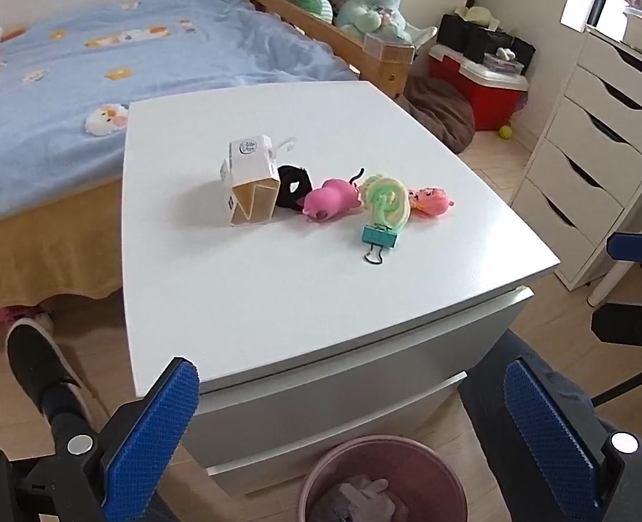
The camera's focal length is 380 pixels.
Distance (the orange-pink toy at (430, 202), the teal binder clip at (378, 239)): 6.3 centimetres
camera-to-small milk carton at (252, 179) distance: 25.7 centimetres
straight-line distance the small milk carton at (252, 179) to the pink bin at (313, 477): 34.5 centimetres
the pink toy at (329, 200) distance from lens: 28.7 centimetres
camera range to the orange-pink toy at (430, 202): 30.4 centimetres
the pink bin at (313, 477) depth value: 40.0 centimetres
